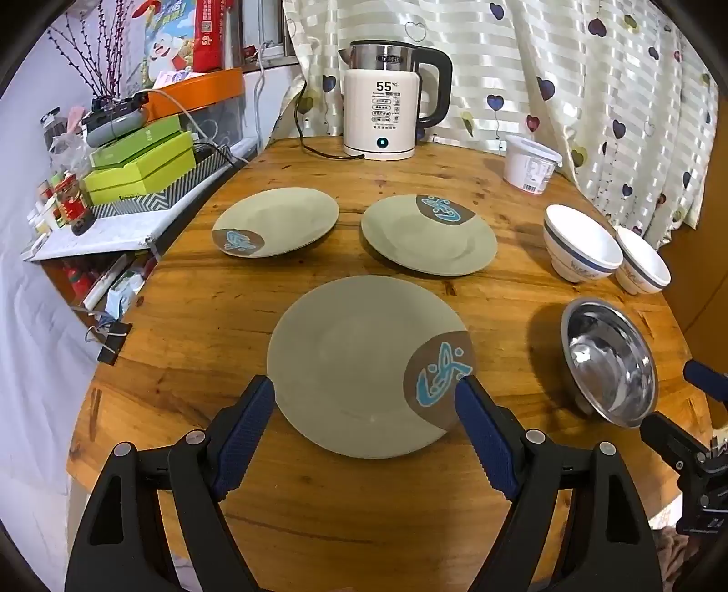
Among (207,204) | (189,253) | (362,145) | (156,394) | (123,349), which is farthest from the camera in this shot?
(362,145)

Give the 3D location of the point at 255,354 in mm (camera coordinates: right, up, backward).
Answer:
(-83, -39, -207)

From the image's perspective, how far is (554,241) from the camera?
0.242 m

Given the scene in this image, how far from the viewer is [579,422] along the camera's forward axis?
162 mm

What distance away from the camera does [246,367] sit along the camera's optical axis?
7.81 inches

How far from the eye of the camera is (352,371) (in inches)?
7.71

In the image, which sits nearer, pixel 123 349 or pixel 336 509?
pixel 336 509

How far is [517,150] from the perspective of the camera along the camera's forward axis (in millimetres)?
384

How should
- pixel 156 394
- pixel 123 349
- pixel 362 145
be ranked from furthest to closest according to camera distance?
pixel 362 145, pixel 123 349, pixel 156 394

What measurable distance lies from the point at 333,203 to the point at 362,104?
0.246 metres

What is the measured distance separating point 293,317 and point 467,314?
0.149 meters

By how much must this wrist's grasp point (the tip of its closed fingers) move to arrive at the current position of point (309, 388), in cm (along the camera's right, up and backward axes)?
(-3.6, -2.2, -5.2)

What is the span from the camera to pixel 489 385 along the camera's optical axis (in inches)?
7.53

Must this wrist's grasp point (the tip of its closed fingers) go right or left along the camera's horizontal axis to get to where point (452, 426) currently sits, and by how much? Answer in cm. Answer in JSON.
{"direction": "right", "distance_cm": 5.7}

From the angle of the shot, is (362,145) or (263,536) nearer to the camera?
(263,536)

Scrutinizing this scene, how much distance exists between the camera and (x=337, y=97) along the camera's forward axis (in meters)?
0.528

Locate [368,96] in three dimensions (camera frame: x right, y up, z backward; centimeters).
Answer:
(1.1, 35.9, -38.4)

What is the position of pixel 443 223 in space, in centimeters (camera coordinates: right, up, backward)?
(9.7, 9.7, -31.4)

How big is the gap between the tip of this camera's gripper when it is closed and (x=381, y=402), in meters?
0.060

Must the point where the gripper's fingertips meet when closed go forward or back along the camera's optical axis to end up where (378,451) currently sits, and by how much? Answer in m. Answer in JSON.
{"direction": "forward", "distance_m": 0.021}

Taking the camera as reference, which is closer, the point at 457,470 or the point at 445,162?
the point at 457,470

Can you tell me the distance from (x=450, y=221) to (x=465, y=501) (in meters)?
0.290

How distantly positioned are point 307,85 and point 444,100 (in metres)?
0.343

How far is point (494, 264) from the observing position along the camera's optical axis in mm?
281

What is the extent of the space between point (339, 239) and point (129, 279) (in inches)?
25.89

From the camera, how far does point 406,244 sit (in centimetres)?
28.8

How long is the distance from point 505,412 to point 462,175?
47.8cm
